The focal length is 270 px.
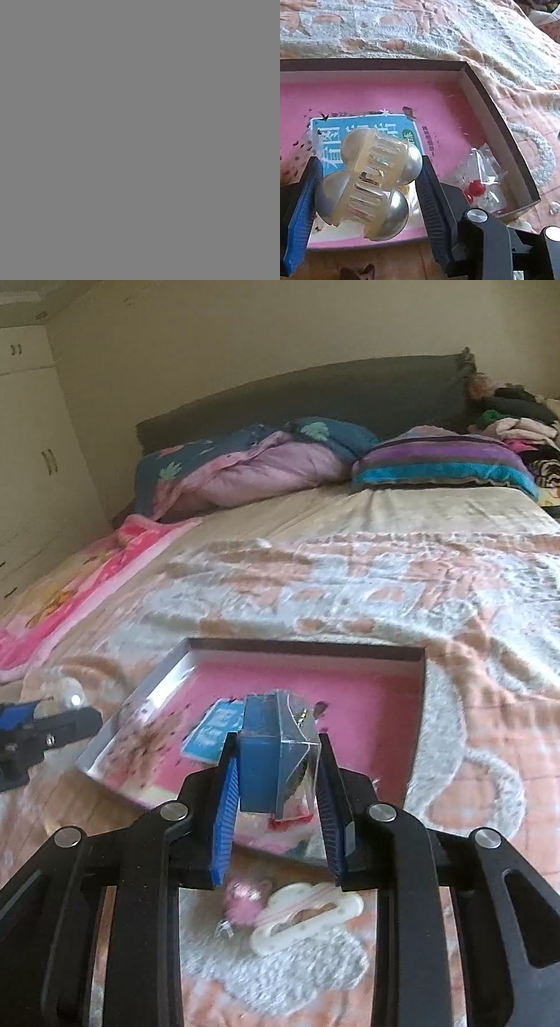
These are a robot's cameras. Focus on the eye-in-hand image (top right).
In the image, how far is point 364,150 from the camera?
10.3 cm

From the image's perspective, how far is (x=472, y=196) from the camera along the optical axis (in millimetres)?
258

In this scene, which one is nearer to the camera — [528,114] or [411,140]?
[411,140]

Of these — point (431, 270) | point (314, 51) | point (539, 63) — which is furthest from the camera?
point (539, 63)

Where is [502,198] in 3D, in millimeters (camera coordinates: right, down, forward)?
(92, 66, 287)

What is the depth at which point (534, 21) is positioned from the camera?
4.366ft

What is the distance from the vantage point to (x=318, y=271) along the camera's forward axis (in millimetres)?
202

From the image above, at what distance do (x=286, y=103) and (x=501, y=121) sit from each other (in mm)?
264

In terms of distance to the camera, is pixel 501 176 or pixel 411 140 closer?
pixel 501 176

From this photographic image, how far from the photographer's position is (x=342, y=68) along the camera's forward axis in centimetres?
32.7

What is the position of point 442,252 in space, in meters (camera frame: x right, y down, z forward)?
(0.008, 0.034, 0.077)

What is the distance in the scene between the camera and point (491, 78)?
423mm

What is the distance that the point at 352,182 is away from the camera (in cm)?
9.6

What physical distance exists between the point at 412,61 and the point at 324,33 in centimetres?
16.8

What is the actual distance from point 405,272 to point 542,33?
2.225 feet

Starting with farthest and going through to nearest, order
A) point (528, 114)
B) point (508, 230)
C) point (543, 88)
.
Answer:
point (543, 88)
point (528, 114)
point (508, 230)

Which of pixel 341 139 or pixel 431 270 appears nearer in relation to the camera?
pixel 431 270

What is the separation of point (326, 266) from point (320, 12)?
0.43 metres

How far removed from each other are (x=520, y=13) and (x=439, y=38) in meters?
0.41

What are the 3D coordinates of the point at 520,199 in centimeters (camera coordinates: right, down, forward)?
(11.4, 6.9, 28.6)

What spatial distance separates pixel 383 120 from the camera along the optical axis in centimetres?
31.6

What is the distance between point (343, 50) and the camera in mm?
375

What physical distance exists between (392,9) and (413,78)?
0.780 ft
